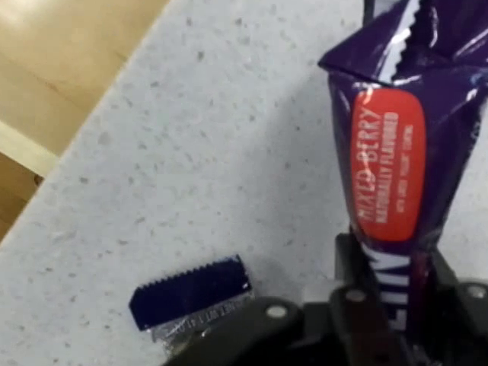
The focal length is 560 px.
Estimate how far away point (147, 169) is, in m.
0.194
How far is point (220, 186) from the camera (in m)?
0.202
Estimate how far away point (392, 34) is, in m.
0.118
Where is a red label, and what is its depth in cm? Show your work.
Position in the image: (388, 112)
Endpoints: (351, 164), (424, 164)
Span in pixels = 424 − 351 = 73 px
Real span ≈ 1.7 cm
Depth = focal length × real span / span in pixels = 560 × 1.7 / 73 = 13.0 cm
